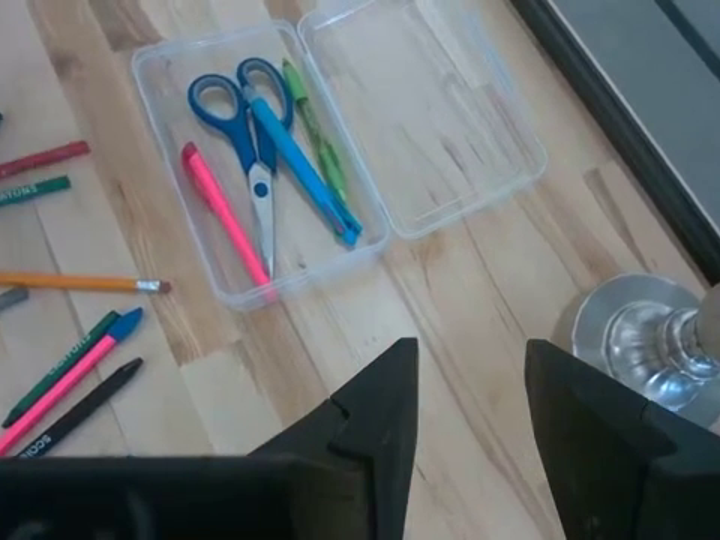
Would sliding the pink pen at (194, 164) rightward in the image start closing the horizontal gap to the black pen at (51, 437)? No
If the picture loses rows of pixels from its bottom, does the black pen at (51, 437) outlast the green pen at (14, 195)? No
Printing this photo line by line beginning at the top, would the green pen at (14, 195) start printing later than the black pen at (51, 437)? No
